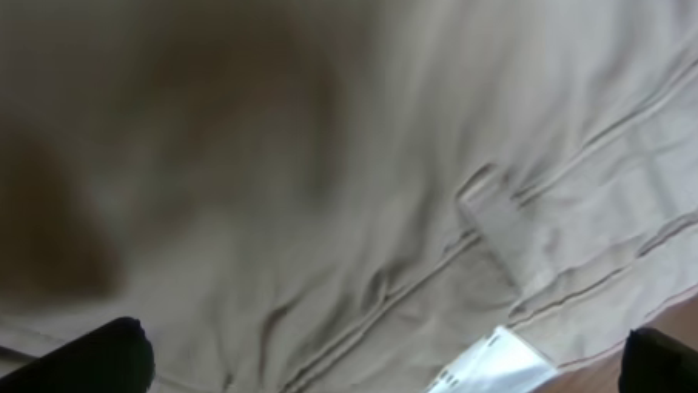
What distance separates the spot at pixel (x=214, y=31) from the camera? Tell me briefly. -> The camera is separated from the spot at pixel (x=214, y=31) by 109 mm.
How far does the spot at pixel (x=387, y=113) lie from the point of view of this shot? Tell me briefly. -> Along the camera's viewing axis, the spot at pixel (x=387, y=113) is 126 mm out.
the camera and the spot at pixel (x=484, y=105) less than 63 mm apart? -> no
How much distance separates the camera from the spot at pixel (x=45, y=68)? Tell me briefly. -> The camera sees the spot at pixel (x=45, y=68) at a depth of 105 mm.
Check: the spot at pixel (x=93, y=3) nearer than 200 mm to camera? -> yes
